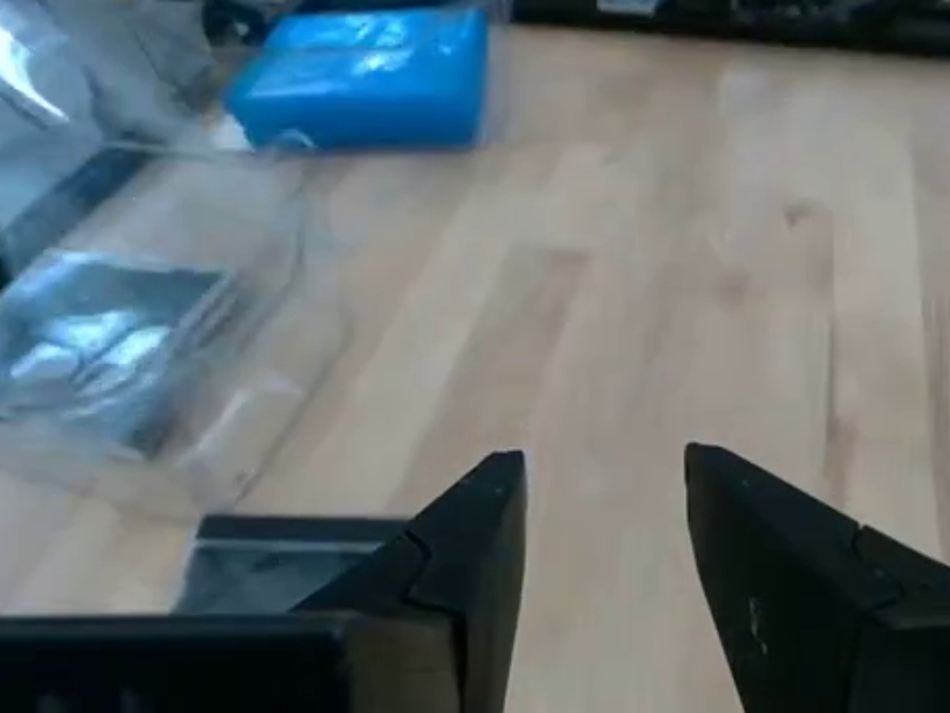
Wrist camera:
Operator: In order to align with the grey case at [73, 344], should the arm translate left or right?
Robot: To center on the grey case at [73, 344], the arm must translate left.
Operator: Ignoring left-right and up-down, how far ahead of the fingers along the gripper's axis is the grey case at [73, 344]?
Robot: Along the tool axis, the grey case at [73, 344] sits beyond the tool tip by 26.2 cm.
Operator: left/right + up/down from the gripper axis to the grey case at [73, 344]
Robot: The in-plane displacement from the gripper axis to the grey case at [73, 344] amounts to 27.8 cm left and 7.4 cm down.
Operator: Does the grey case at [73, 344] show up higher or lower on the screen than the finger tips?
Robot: In the photo, the grey case at [73, 344] appears higher than the finger tips.
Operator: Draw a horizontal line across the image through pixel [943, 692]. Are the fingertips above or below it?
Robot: The fingertips appear above pixel [943, 692] in the image.
